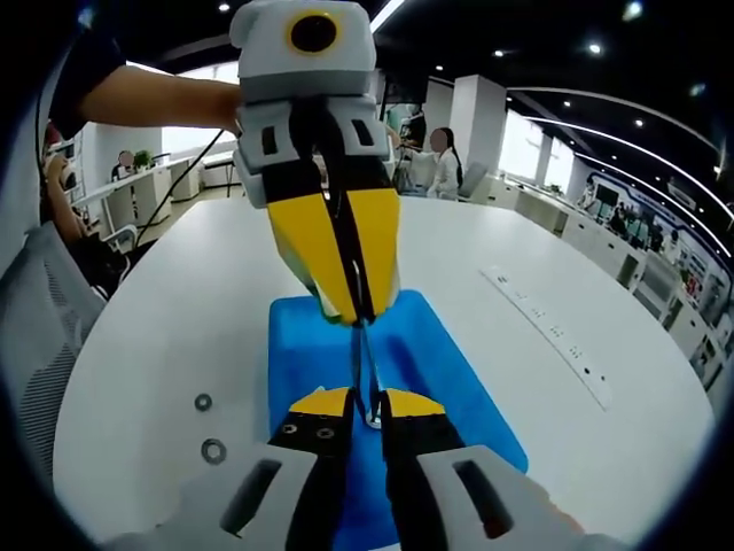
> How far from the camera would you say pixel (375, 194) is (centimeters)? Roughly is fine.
9 cm
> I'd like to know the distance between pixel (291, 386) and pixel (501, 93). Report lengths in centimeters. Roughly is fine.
484 cm
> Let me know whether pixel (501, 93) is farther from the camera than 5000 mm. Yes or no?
no
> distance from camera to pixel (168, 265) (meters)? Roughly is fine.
0.27 m
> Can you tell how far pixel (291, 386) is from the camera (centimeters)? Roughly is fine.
16 cm
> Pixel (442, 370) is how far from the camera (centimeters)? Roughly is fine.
16 cm
